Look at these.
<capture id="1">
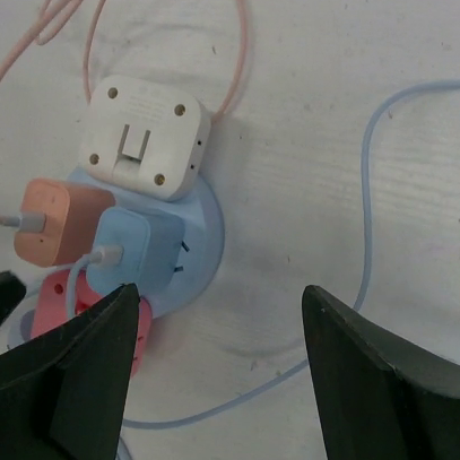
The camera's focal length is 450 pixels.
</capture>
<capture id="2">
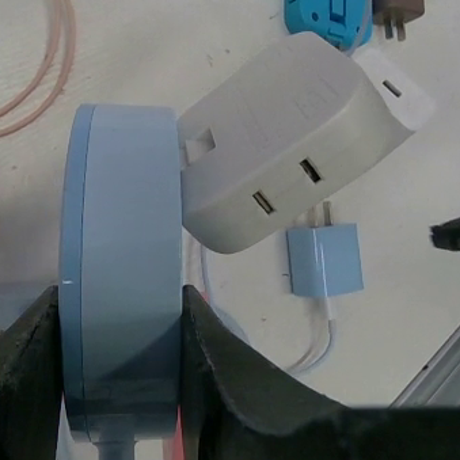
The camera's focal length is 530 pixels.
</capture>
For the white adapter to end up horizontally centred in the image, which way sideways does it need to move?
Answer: Left
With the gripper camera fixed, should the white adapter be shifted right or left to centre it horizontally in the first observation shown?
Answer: Right
